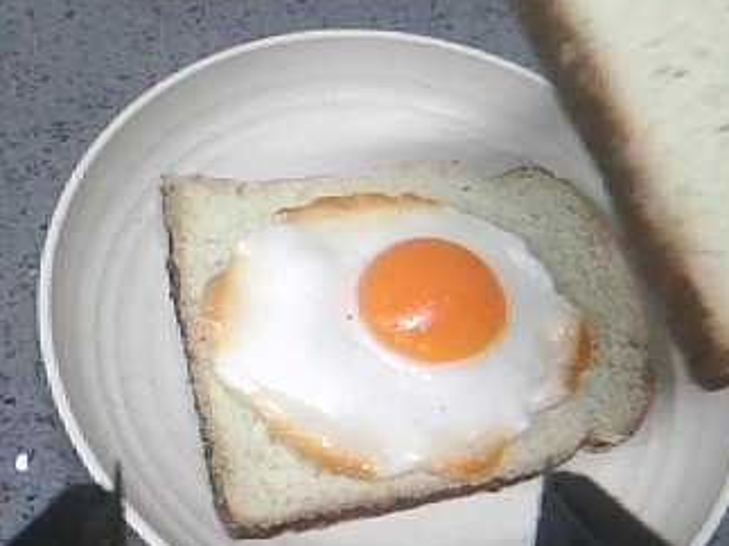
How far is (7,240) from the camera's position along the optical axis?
12.60 inches

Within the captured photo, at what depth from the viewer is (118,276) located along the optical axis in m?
0.314

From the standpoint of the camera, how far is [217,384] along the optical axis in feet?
0.944

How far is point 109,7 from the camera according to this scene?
376 millimetres

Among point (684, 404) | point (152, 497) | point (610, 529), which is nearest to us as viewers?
point (610, 529)

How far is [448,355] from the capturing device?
0.298 meters

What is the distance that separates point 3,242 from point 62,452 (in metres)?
0.068

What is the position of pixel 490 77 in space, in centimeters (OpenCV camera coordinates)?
(4.0, -6.3, 35.8)

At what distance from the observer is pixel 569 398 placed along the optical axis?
0.306 m

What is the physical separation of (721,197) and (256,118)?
0.176 m

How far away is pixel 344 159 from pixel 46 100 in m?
0.096

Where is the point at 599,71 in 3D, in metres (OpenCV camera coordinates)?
(0.045, -0.039, 0.215)

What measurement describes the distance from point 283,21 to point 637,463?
19.2 cm

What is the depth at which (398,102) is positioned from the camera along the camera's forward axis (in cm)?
36.2

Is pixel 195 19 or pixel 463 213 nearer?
pixel 463 213

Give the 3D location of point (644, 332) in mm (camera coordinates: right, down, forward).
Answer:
(81, 17, 325)

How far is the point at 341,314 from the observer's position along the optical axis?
0.298 m

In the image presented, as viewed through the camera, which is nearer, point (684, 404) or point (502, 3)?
point (684, 404)

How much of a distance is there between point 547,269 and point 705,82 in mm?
117

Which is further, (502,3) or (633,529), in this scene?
(502,3)

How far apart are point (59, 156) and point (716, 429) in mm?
209

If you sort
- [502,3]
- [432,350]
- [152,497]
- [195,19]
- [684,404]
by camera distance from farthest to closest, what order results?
[502,3]
[195,19]
[684,404]
[432,350]
[152,497]

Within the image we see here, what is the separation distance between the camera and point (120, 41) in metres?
0.369
